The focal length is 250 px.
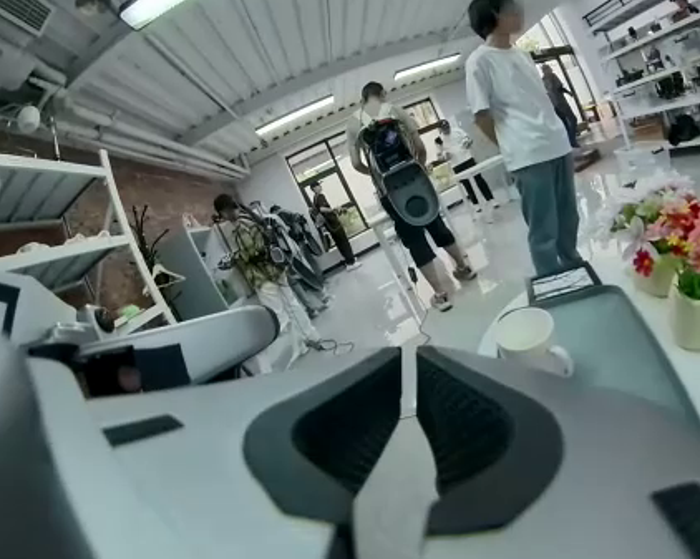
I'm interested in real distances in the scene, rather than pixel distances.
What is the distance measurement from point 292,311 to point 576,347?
8.037 feet

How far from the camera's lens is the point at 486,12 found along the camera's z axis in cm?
57.9

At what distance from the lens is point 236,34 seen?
154.7 centimetres

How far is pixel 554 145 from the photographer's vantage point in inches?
29.23

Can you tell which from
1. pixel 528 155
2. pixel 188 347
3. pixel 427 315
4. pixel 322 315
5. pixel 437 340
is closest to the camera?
pixel 188 347

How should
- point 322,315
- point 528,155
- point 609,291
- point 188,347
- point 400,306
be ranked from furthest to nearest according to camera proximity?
1. point 322,315
2. point 400,306
3. point 528,155
4. point 609,291
5. point 188,347

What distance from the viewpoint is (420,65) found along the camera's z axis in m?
2.78

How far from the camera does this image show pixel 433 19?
2.05 m

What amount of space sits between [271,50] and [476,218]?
11.341 ft

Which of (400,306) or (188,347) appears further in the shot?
(400,306)

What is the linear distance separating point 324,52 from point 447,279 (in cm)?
300.5

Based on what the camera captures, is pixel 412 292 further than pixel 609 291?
Yes

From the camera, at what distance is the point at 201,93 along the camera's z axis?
219.4 cm

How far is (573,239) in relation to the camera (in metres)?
0.96

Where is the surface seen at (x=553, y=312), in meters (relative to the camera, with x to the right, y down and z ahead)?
(0.371, 0.081, 0.380)

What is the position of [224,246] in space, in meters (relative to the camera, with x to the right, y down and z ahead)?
(-1.281, -0.296, 2.511)

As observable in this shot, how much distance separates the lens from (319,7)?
1.53 metres

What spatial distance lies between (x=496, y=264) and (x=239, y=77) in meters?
3.34

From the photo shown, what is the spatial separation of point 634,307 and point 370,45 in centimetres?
379.5

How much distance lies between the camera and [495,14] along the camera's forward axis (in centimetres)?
56.9

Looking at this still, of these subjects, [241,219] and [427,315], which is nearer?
[427,315]

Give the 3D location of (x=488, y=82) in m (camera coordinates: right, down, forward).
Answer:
(0.578, -0.849, 0.756)

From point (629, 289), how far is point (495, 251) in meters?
2.13
